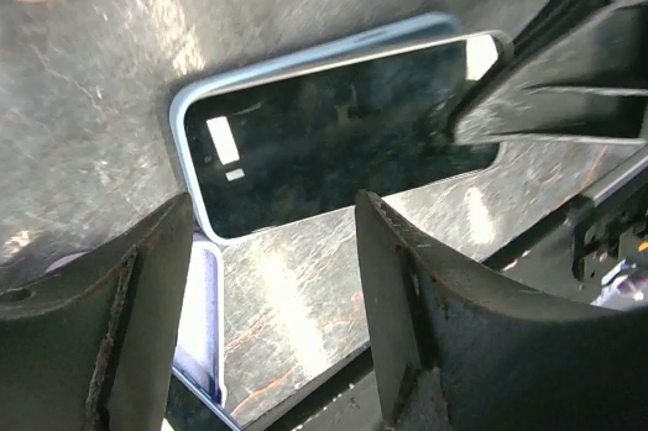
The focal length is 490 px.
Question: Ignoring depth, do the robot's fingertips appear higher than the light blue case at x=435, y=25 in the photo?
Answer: no

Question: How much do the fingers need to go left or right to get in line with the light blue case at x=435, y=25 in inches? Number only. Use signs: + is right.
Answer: 3.2

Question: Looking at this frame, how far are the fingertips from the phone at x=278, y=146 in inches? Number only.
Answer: 2.7

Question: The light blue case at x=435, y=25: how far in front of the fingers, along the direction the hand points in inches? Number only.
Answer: 4.8

